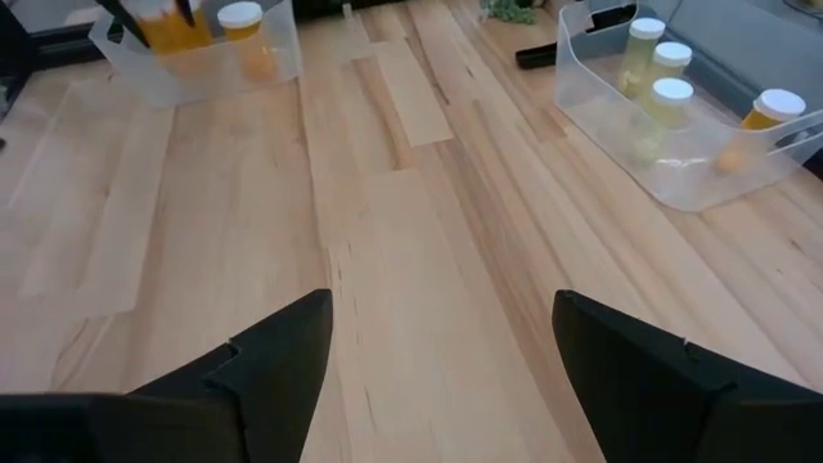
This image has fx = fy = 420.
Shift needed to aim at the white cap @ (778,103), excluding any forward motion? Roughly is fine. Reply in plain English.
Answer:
24 centimetres right and 4 centimetres up, then it's aligned.
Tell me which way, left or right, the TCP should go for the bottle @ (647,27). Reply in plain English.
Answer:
right
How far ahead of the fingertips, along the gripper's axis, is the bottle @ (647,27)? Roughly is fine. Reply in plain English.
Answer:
About 30 centimetres.
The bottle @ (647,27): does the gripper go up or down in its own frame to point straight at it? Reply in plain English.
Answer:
For pointing at the bottle @ (647,27), the required vertical shift in the gripper's own frame is up.
